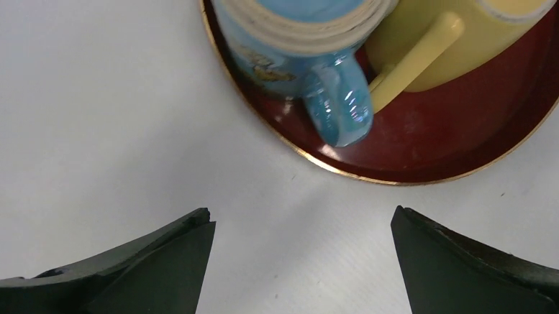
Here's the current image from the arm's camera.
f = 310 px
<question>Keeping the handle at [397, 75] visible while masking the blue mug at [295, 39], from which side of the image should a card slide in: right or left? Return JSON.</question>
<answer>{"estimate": "left"}</answer>
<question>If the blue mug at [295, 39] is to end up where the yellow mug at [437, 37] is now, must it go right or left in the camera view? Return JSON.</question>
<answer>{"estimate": "right"}</answer>
